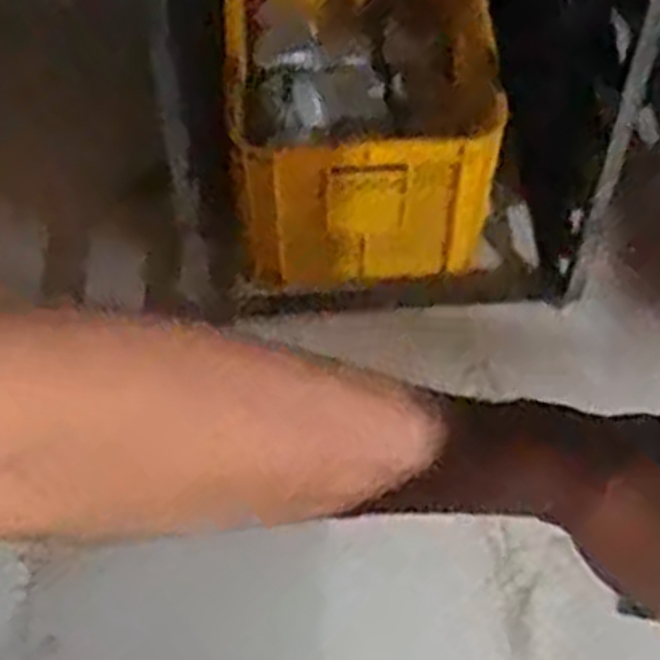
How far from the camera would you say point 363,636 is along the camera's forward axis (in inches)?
52.23

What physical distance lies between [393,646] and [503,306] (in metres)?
0.45

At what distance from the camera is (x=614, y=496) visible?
43.7 centimetres

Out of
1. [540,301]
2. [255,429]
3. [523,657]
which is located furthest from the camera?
[540,301]

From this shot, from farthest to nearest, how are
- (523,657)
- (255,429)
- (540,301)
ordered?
(540,301) → (523,657) → (255,429)

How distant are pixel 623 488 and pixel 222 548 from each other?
0.99 m

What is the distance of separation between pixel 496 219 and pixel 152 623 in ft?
2.42

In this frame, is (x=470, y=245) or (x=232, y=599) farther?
(x=470, y=245)

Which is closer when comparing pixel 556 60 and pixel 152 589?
pixel 152 589

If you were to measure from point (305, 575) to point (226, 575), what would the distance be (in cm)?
9.7

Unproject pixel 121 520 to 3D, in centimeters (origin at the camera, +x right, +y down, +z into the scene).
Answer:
(-6.6, 6.0, 34.9)

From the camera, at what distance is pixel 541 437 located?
435mm

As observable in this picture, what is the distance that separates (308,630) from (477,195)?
58.4 cm

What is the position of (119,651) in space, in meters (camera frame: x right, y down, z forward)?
(-0.250, 0.382, 1.318)

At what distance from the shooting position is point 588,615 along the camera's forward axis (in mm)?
1259

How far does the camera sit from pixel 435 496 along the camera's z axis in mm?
420

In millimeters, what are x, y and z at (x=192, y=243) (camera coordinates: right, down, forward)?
(-173, -108, 1376)

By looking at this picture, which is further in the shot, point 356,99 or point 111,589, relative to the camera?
point 356,99

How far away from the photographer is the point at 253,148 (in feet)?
4.62

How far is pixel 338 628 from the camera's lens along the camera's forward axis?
133.4cm

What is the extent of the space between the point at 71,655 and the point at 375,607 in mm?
366

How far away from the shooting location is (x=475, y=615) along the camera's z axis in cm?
131.0

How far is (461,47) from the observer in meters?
1.52
